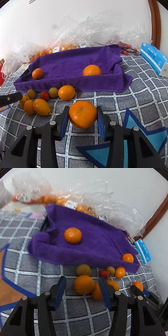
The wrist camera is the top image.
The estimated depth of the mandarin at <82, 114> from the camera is 10 cm.
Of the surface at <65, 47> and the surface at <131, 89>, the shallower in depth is the surface at <131, 89>.
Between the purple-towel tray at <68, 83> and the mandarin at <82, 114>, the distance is 9 cm.
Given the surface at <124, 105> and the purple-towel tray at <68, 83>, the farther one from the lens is the purple-towel tray at <68, 83>.
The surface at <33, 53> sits 39 cm from the camera.
